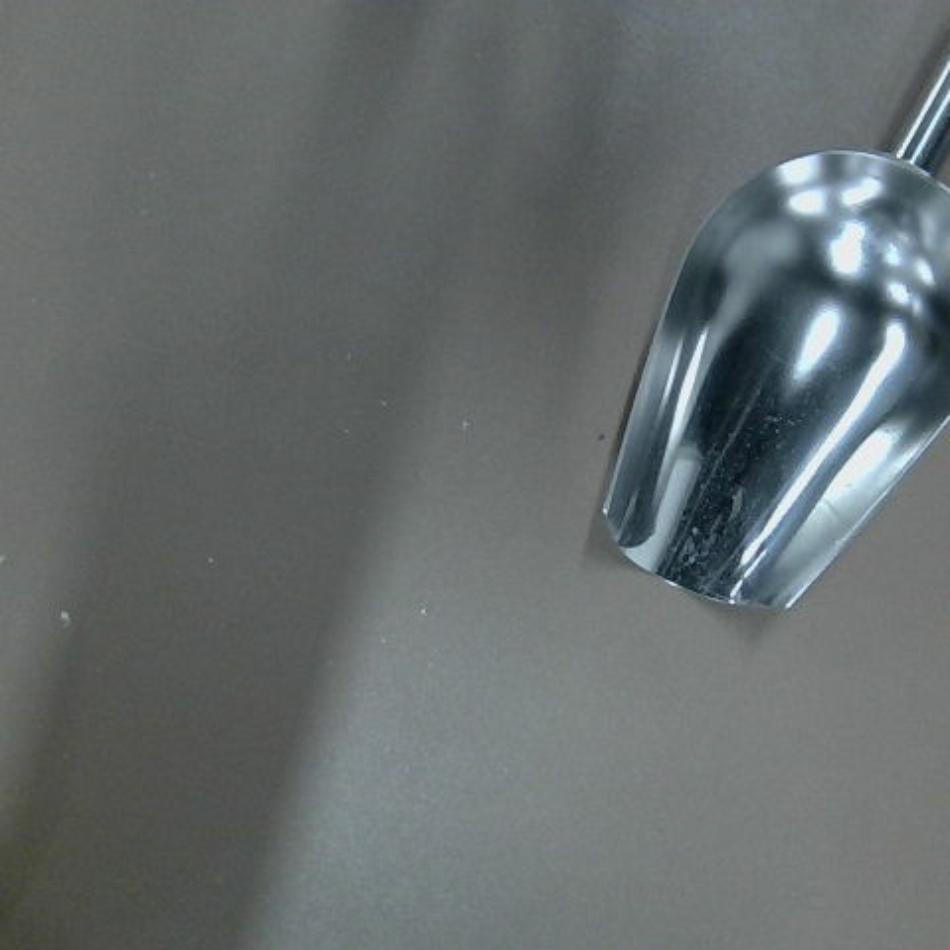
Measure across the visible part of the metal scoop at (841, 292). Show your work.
True span: about 16.8 cm
Endpoints: (716, 599), (924, 93)
Apparent span = sqrt((924 - 716)^2 + (599 - 93)^2) = 547 px
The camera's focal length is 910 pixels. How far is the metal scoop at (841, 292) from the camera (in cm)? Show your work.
Distance from the camera = focal length * true span / apparent span = 910 * 16.8 / 547 = 27.9 cm
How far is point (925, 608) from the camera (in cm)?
32.2
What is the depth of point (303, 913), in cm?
30.7
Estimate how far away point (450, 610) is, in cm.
30.6
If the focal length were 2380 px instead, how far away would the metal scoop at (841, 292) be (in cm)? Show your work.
Distance from the camera = focal length * true span / apparent span = 2380 * 16.8 / 547 = 73.1 cm
